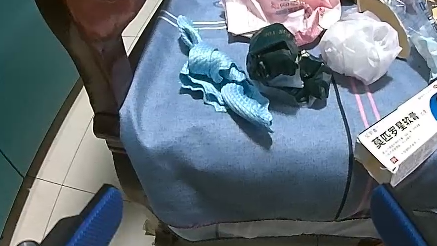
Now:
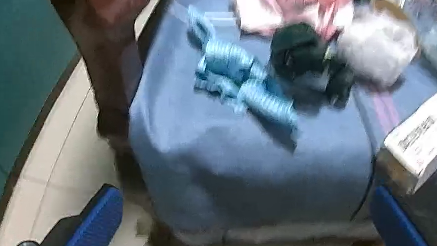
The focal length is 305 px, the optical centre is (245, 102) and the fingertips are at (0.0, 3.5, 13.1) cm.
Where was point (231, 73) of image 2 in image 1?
[212, 76]
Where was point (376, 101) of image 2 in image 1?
[358, 100]
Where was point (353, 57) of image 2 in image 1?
[334, 57]
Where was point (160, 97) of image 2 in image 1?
[148, 100]
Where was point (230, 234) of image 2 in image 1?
[221, 230]
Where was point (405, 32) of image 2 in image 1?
[386, 32]
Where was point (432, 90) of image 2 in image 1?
[420, 88]
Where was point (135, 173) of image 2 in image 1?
[130, 172]
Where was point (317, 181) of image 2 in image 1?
[295, 178]
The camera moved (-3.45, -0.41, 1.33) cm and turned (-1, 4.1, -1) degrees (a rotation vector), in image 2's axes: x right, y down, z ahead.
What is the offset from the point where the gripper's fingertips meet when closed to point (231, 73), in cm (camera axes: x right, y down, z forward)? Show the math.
In image 1: (212, 76)
Lens distortion: small
Corrected for the turn = (212, 76) rotated by (1, -4.1, 1) degrees = (190, 70)
Shift in x = 190 − 231 = -41 px
Pixels from centre = 190 − 245 = -55 px
Depth = (focal length × move right − pixels from centre × move ahead) ÷ shift = (305 × (-3.45) − (-55) × 1.33) ÷ (-41) = (-1052.25 − (-73.15)) ÷ (-41) = -979.1 ÷ (-41) = 23.9 cm
Right of the camera = (x − centre x) × depth ÷ focal length = (231 − 245) × 23.9 ÷ 305 = -1.1 cm
Down from the camera = (y − centre y) × depth ÷ focal length = (73 − 102) × 23.9 ÷ 305 = -2.3 cm
Offset = (right, down, depth) − fingertips = (-1.1, -2.3, 23.9) − (0.0, 3.5, 13.1) = (-1.1, -5.8, 10.8) cm
Between the fingers? no
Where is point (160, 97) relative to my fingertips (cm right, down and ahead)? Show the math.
In image 1: (148, 100)
Lens distortion: small
Corrected for the turn = (148, 100) rotated by (1, -4.1, 1) degrees = (123, 93)
Shift in x = 123 − 160 = -37 px
Pixels from centre = 123 − 245 = -122 px
Depth = (focal length × move right − pixels from centre × move ahead) ÷ shift = (305 × (-3.45) − (-122) × 1.33) ÷ (-37) = (-1052.25 − (-162.26)) ÷ (-37) = -889.99 ÷ (-37) = 24.1 cm
Right of the camera ≈ -6.9 cm
Down from the camera ≈ -0.4 cm
Offset = (right, down, depth) − fingertips = (-6.9, -0.4, 24.1) − (0.0, 3.5, 13.1) = (-6.9, -3.9, 11.0) cm
Between the fingers? no
